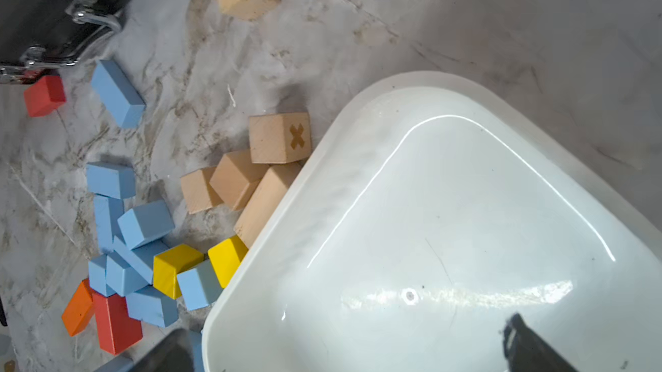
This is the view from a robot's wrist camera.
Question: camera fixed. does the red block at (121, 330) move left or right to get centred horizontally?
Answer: Right

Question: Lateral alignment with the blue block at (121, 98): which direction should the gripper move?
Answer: Left

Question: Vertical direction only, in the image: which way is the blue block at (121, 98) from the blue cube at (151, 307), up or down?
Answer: Up

